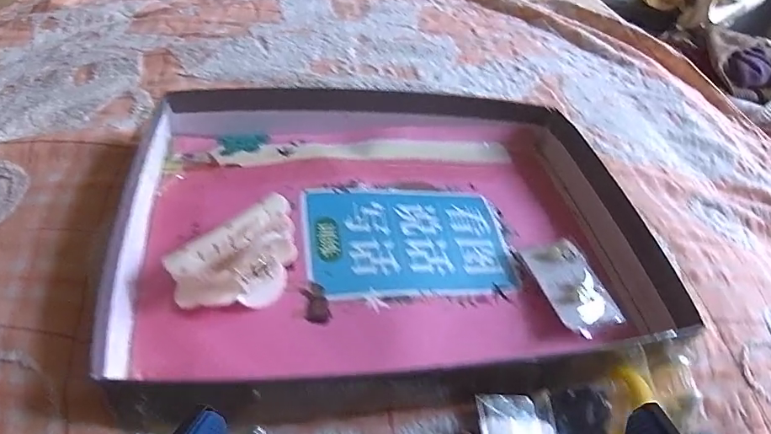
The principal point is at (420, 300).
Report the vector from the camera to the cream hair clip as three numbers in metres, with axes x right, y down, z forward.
(-0.089, -0.005, 0.237)
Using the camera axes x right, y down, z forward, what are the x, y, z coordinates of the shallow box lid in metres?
(0.126, -0.057, 0.347)
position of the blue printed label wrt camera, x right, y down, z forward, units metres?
(-0.011, -0.015, 0.298)
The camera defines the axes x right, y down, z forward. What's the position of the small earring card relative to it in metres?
(0.087, 0.007, 0.293)
